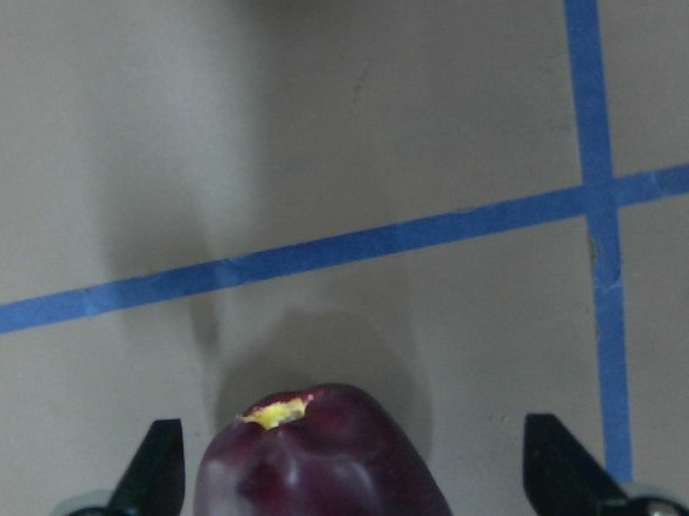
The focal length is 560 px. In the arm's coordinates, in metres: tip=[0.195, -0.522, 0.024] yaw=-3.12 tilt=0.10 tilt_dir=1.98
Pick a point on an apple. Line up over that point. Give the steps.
Apple: pixel (320, 450)
Where the gripper would land: (345, 409)
Offset right in the image ≈ -0.008 m
Offset up in the image ≈ -0.006 m
Image right, in the arm's axes = (cos(yaw), sin(yaw)) = (cos(-3.12), sin(-3.12)) = (-1.000, -0.022)
Image up, in the arm's axes = (-sin(yaw), cos(yaw)) = (0.022, -1.000)
Move = offset right × image right + offset up × image up = -0.008 × (-1.000, -0.022) + (-0.006) × (0.022, -1.000) = (0.008, 0.006) m
Goal = tip + move = (0.195, -0.522) + (0.008, 0.006) = (0.203, -0.516) m
Length of the move = √(0.008² + 0.006²) = 0.010 m
Lined up to begin with (within 0.02 m)? 0.010 < 0.02, so yes
